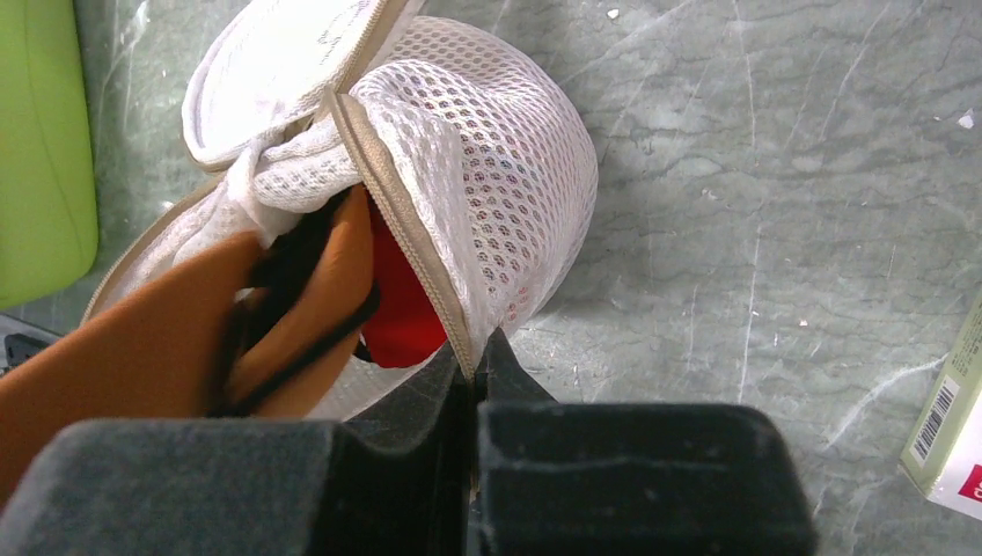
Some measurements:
[request] Relative to my fingertips, how far to the side is the small box at column 948, row 417? Don't use digits.
[reply] sixteen centimetres to the right
